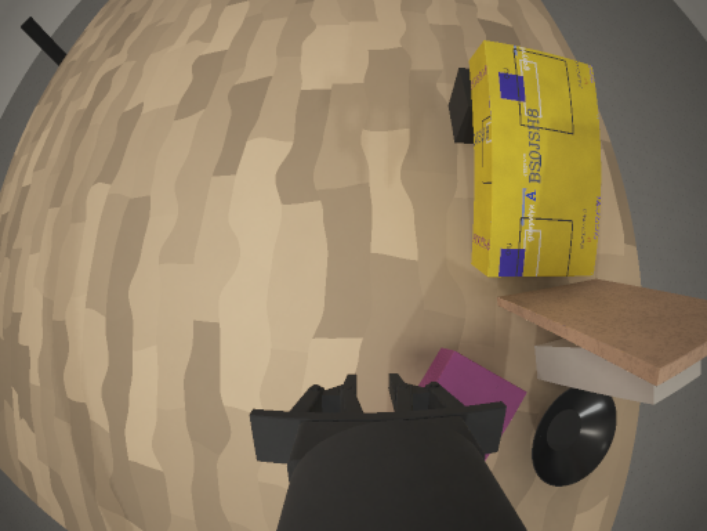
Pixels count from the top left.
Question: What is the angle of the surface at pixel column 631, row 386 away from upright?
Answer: about 0 deg

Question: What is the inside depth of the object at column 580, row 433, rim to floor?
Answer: about 0.025 m

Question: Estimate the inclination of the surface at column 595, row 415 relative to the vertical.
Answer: about 52 deg

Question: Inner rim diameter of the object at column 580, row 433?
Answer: about 0.103 m

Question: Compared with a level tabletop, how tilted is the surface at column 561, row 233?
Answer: about 25 deg

